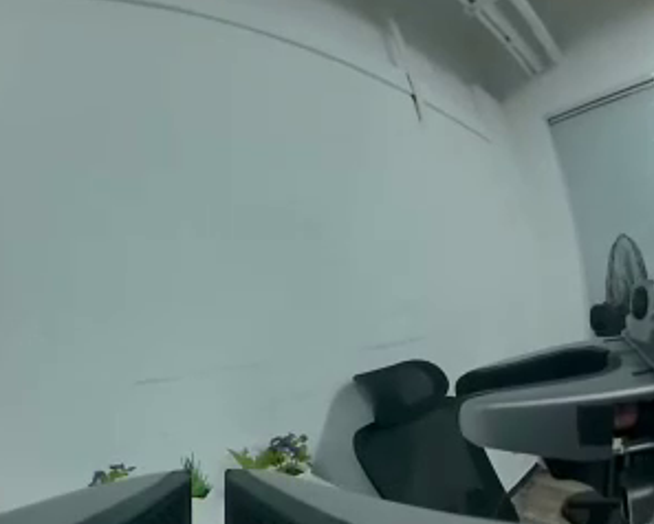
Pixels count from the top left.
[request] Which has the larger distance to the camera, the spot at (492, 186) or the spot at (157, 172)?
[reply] The spot at (492, 186) sits farther back.
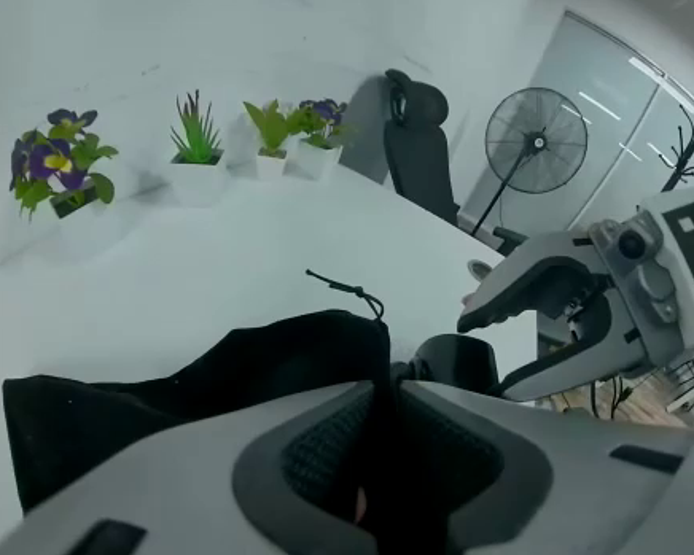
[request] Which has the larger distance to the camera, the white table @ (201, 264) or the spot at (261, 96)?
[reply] The spot at (261, 96) sits farther back.
